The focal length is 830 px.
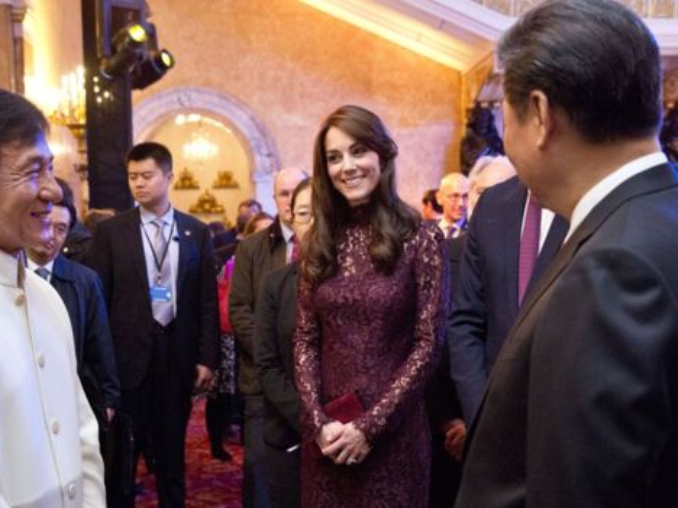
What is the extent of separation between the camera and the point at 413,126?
13925mm

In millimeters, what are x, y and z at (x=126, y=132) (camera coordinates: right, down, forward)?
(-1872, -1073, 7288)

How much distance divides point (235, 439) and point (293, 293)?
140 inches

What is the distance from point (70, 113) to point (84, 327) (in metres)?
4.60

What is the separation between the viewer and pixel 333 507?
249 centimetres

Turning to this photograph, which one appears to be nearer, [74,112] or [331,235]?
[331,235]

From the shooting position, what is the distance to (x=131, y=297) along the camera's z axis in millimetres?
3984

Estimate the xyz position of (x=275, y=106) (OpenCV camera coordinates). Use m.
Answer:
(-1.03, -2.42, 13.62)

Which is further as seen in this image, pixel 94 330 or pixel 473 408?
pixel 94 330

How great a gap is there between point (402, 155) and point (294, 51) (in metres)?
2.46

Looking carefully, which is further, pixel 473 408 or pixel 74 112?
pixel 74 112

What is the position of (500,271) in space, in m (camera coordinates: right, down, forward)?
(0.48, 0.05, 2.48)

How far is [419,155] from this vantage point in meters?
14.0

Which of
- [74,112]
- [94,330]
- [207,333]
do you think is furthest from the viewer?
[74,112]

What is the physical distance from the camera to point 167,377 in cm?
407

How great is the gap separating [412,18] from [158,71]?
5.54 meters

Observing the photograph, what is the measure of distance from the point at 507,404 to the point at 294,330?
1.69m

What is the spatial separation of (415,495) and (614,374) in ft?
5.16

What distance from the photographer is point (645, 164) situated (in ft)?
3.94

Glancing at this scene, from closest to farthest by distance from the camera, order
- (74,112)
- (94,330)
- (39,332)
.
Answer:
1. (39,332)
2. (94,330)
3. (74,112)

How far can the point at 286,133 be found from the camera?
1366 centimetres

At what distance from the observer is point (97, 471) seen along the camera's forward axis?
184cm

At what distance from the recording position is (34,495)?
1528mm
